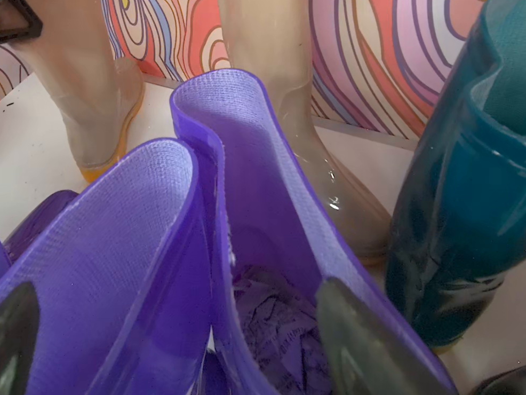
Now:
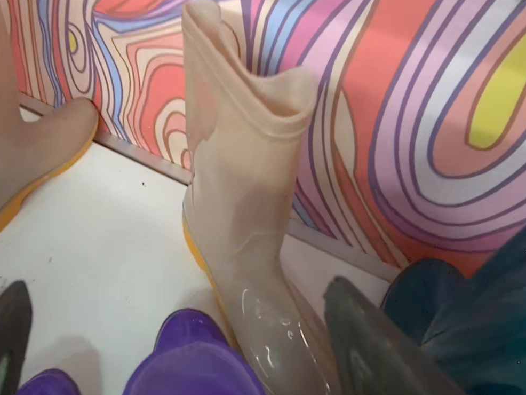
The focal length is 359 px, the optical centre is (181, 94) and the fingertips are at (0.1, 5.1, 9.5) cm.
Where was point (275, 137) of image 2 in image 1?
out of view
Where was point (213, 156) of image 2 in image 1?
[241, 36]
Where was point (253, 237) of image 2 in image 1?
[284, 98]
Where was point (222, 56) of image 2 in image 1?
out of view
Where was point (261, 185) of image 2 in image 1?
[279, 39]
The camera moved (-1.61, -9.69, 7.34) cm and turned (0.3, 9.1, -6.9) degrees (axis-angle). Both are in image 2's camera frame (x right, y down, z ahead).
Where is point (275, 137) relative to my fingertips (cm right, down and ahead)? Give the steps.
Same point in image 1: out of view, so can't triangulate
Depth by eye ~ 21.5 cm
Right of the camera ~ 5.7 cm
Down from the camera ~ 2.4 cm
Offset = (right, down, depth) - fingertips = (5.7, 2.4, 21.5) - (0.1, 5.1, 9.5) = (5.6, -2.7, 12.0) cm
Would the fingertips close on that exact spot? no
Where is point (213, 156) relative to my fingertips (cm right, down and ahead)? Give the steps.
Same point in image 1: (241, 36)
Lens distortion: small, but non-square pixels can throw off triangulation
Depth by eye ~ 28.8 cm
Right of the camera ~ 2.5 cm
Down from the camera ~ 4.6 cm
Offset = (right, down, depth) - fingertips = (2.5, 4.6, 28.8) - (0.1, 5.1, 9.5) = (2.4, -0.5, 19.3) cm
Would the fingertips close on that exact spot? no
